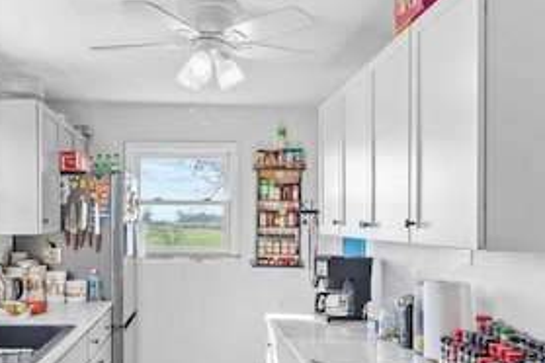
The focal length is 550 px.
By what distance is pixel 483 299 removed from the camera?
2298mm

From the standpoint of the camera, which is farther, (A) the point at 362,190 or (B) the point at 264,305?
(B) the point at 264,305

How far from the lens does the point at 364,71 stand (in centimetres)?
267

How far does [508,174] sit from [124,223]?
8.86 ft

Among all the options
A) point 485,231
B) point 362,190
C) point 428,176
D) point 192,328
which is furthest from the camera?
point 192,328

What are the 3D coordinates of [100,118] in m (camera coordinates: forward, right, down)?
(4.54, -1.47, -0.53)

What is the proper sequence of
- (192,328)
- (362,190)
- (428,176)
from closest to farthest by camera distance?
(428,176)
(362,190)
(192,328)

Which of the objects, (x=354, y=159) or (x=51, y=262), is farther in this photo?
(x=51, y=262)

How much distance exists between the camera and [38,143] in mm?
3253

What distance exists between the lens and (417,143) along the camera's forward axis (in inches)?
81.4

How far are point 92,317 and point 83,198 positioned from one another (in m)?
0.98

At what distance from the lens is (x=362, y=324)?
3.18 meters

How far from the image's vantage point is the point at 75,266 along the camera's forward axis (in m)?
3.68

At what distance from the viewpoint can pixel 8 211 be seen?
316 cm

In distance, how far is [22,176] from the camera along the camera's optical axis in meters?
3.20

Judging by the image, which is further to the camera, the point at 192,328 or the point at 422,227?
the point at 192,328

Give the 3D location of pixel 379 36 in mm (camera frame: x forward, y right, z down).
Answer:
(3104, 540, -761)

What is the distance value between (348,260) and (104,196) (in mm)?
1696

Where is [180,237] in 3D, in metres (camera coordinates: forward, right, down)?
(4.63, -0.80, 0.48)

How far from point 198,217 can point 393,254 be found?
6.22 feet

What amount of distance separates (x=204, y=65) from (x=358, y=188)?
3.05ft

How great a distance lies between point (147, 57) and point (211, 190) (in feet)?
5.46

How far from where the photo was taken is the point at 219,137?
4701 millimetres
